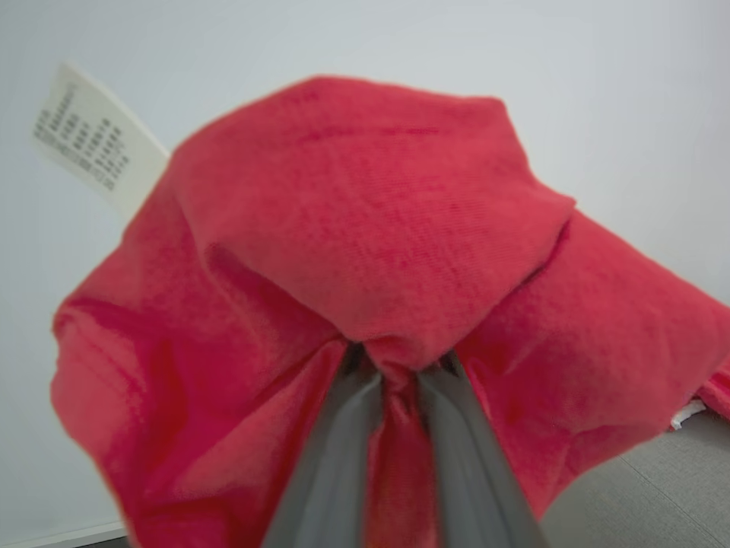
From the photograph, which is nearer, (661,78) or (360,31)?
(360,31)

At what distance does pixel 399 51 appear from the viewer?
1.746 feet

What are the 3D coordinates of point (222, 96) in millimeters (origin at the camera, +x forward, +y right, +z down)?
(488, -179, -225)

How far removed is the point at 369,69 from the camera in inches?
20.80

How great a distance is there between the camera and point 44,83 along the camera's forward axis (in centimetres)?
43.0

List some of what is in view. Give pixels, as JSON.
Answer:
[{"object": "care label", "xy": [90, 141]}]

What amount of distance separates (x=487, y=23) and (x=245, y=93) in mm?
371

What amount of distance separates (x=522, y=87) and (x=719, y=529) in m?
0.659

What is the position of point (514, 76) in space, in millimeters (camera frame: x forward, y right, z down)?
(594, 243, -321)

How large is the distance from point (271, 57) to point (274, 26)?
3.6cm

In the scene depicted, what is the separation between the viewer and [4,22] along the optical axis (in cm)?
40.1

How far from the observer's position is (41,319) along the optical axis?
0.508 m

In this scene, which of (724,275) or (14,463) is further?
(724,275)

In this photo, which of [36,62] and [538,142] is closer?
[36,62]

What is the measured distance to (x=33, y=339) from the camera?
51.3 cm

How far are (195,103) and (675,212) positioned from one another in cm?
100.5

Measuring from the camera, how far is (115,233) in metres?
0.503

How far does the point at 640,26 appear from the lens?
627mm
